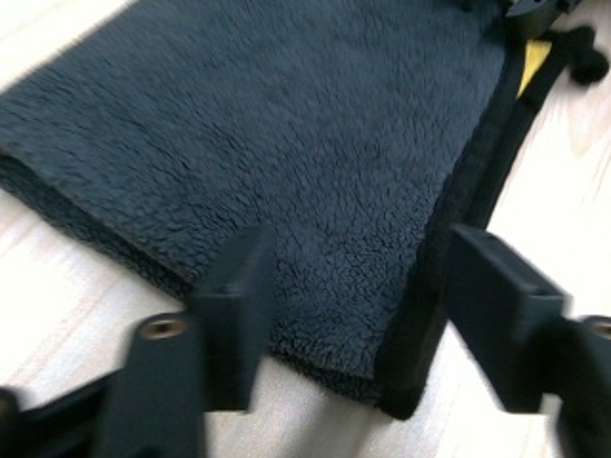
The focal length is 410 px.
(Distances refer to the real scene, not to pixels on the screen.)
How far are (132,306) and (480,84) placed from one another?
157 mm

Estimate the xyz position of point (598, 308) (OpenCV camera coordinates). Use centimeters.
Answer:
(10.5, 2.8, 14.3)

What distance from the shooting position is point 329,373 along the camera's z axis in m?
0.116

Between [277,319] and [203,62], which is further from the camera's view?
[203,62]

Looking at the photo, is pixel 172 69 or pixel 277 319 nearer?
pixel 277 319

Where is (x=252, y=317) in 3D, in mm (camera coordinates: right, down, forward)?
(-10, 16, 77)

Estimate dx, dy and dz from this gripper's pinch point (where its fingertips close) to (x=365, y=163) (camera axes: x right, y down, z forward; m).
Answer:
(0.005, -0.028, 0.025)

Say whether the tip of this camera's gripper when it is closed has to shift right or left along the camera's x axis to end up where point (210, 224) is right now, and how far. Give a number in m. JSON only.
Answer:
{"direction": "left", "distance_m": 0.041}

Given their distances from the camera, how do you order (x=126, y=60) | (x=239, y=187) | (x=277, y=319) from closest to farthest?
(x=277, y=319) → (x=239, y=187) → (x=126, y=60)

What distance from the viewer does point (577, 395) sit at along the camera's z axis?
0.192ft

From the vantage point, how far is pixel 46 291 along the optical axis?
4.78 inches

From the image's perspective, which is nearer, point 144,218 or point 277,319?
point 277,319

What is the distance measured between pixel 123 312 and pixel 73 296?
0.015 meters

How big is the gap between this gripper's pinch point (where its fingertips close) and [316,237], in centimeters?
1.4

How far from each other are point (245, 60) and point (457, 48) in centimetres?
9.2

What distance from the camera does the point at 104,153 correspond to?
0.441 feet

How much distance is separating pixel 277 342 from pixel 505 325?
0.164 ft

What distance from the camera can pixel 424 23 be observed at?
0.181 meters

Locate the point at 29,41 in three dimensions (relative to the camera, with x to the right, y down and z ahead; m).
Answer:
(-0.107, -0.073, 0.164)

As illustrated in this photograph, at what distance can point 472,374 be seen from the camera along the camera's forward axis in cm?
12.6

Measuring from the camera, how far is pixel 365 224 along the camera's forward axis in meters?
0.124

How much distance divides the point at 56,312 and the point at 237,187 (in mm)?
62

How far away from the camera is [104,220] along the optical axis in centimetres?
12.3

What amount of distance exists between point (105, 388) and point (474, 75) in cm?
17.4

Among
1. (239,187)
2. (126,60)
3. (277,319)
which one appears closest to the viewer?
(277,319)

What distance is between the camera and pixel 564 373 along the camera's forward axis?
64 mm

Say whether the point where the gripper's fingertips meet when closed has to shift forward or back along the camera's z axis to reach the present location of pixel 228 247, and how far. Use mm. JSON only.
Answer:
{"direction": "back", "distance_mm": 22}
